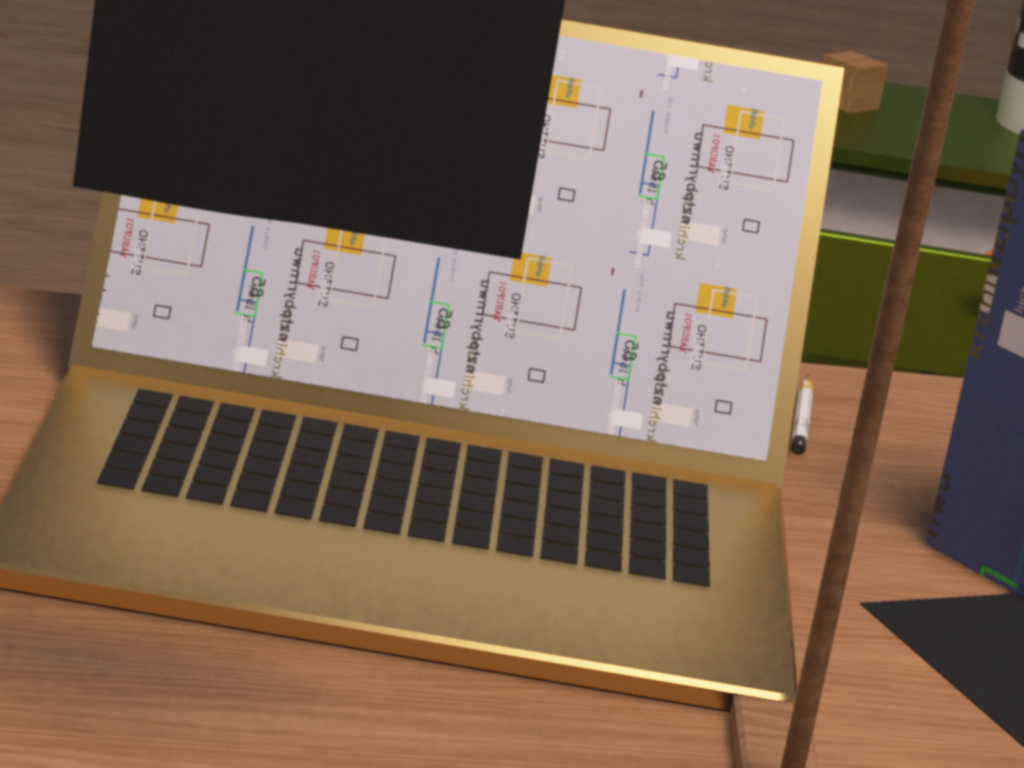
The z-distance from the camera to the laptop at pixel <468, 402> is 1.46 m.
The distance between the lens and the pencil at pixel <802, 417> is 1.56 m.
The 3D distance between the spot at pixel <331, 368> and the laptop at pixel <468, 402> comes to 0.07 m.
